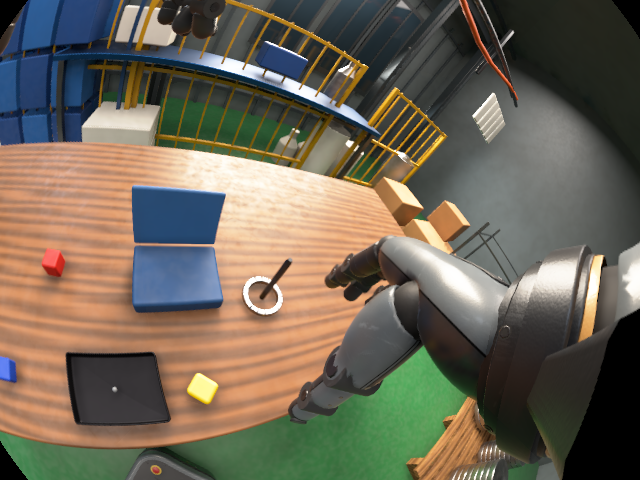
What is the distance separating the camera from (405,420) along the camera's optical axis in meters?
1.392

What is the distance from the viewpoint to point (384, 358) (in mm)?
79

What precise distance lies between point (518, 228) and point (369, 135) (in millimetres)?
3336

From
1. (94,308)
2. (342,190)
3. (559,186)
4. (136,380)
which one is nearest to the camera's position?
(136,380)

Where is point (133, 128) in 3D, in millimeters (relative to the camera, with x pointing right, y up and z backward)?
(-1336, 799, -1104)

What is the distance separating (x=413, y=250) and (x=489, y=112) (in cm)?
388.3

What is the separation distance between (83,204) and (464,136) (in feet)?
18.165

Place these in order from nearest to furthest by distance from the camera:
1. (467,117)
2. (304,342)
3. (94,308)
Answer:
(94,308), (304,342), (467,117)

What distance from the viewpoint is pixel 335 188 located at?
1243 millimetres

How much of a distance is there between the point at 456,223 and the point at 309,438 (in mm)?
2637

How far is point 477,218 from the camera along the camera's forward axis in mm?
3754

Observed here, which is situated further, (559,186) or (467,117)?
(467,117)

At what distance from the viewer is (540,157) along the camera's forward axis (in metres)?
2.594

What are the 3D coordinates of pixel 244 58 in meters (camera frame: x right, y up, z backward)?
(-1.143, 2.747, -2.546)

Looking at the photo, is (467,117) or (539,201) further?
(467,117)

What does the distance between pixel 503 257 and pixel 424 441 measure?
139.62 inches

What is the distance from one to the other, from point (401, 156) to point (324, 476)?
11.516ft

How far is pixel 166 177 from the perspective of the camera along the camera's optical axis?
658 millimetres

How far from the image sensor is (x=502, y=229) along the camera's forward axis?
3.338 metres

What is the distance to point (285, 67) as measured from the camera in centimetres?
152.6

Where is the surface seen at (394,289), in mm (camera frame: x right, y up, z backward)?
(30, -20, -87)

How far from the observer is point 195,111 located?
8.674 feet

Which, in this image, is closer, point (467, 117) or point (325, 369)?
point (325, 369)
